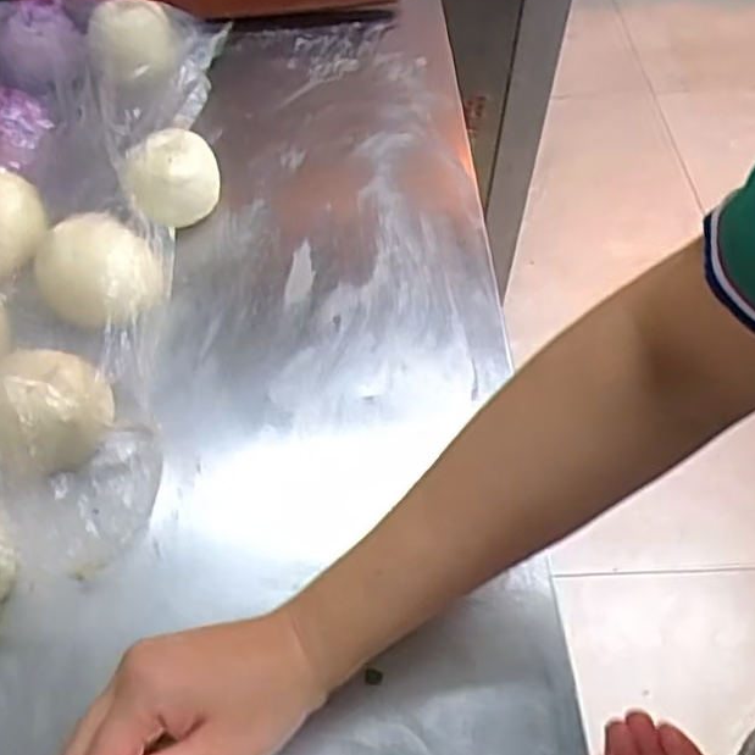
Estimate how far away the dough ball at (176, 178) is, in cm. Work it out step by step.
Endpoints: (170, 128), (170, 229)
Physical size ≈ 7.3 cm
Apparent size = 229 - 128 = 101 px
Focal length ≈ 800 px
Depth = focal length × physical size / apparent size = 800 × 7.3 / 101 = 57.8 cm
